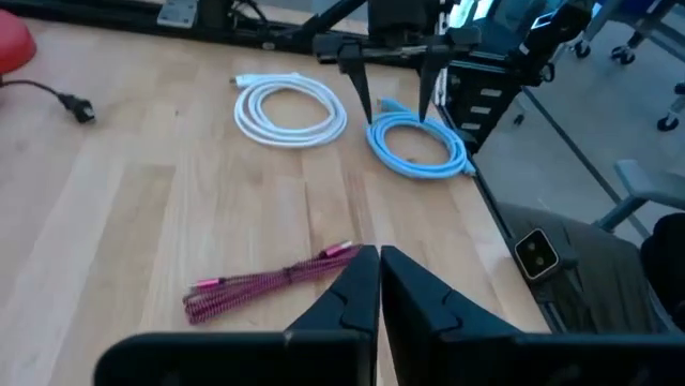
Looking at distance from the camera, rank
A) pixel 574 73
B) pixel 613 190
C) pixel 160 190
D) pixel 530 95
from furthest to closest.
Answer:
pixel 574 73 → pixel 530 95 → pixel 613 190 → pixel 160 190

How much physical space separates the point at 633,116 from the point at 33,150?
3.57 metres

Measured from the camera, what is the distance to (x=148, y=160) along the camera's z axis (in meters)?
0.38

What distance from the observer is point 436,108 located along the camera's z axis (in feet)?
1.91

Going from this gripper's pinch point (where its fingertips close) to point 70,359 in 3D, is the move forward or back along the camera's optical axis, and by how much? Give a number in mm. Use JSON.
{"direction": "forward", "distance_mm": 133}

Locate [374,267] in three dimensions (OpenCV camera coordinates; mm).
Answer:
(7, 18, 88)

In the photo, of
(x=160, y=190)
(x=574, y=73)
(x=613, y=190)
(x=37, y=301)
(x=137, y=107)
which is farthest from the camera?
(x=574, y=73)

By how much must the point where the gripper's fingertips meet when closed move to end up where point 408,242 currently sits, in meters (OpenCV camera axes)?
(0.058, 0.031, 0.268)

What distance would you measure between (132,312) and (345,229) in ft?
0.67

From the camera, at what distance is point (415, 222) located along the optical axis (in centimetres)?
40.0

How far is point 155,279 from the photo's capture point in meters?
0.29

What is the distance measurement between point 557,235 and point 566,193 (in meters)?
1.81

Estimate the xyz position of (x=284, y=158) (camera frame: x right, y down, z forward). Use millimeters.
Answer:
(-74, -47, 424)

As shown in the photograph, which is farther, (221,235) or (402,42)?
(402,42)

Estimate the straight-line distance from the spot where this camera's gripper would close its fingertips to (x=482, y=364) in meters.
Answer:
0.07

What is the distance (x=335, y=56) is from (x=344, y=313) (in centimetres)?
35.7

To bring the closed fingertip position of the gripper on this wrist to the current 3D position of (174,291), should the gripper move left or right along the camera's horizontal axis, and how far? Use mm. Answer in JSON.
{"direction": "left", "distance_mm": 153}

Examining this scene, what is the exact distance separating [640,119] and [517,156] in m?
1.52

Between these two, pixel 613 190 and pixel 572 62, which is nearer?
pixel 613 190

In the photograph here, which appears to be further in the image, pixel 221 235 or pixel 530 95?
pixel 530 95

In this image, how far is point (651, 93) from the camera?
3084 millimetres

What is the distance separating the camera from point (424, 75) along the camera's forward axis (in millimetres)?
390

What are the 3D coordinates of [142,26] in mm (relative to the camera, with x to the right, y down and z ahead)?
(-316, -266, 536)

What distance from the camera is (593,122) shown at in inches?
98.39

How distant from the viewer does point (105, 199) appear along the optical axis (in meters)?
0.33

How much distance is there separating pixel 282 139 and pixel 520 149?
2001 millimetres

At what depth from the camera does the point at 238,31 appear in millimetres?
572
